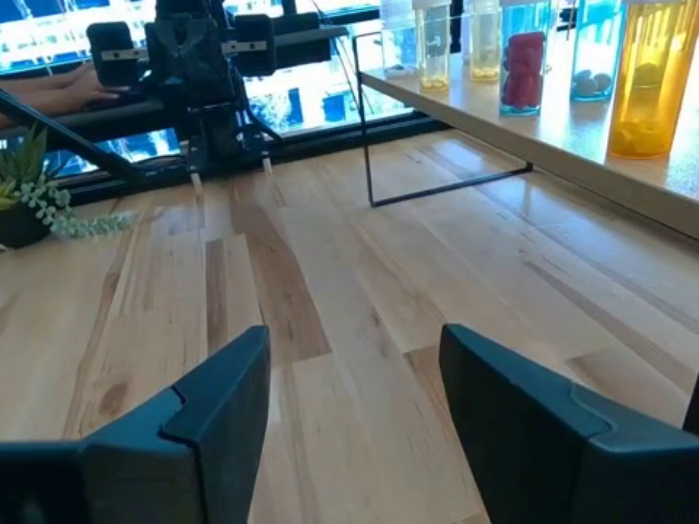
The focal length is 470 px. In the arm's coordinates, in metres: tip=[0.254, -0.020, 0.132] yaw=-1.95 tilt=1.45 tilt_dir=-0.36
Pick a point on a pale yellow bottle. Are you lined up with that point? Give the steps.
Pale yellow bottle: pixel (663, 24)
Going straight down, the gripper lands: below the image
Gap right in the image ≈ 0.115 m
Gap up in the image ≈ 0.092 m
Image right, in the arm's axes = (cos(yaw), sin(yaw)) = (cos(-1.95), sin(-1.95)) = (-0.370, -0.929)
Image up, in the arm's axes = (-sin(yaw), cos(yaw)) = (0.929, -0.370)
Move = gap right · image right + gap up · image up = 0.115 · (-0.370, -0.929) + 0.092 · (0.929, -0.370) = (0.043, -0.141) m
New position = tip + move = (0.254, -0.020) + (0.043, -0.141) = (0.297, -0.161) m
Length of the move = √(0.043² + (-0.141)²) = 0.147 m
Lined up (within 0.02 m)? 0.147 ≥ 0.02, so no
